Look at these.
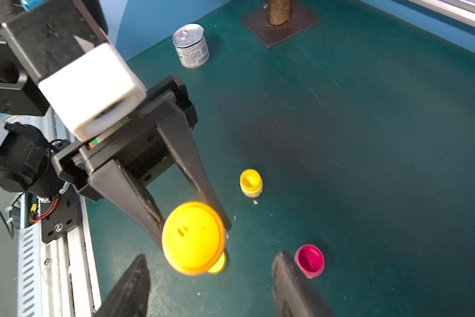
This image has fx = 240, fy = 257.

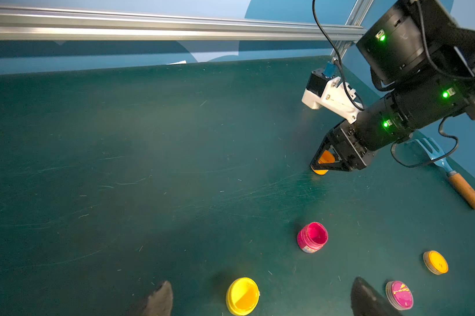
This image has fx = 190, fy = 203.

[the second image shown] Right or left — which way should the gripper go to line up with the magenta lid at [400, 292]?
right
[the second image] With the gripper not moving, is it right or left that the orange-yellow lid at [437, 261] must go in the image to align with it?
left
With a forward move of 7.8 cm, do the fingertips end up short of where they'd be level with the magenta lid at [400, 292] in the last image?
yes
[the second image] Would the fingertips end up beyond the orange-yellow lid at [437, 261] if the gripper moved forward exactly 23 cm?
yes
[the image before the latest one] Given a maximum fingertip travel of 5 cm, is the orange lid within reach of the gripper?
yes
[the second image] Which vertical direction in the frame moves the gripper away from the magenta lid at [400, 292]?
up
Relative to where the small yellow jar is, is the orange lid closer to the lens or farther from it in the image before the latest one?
closer
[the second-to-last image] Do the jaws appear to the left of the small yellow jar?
yes
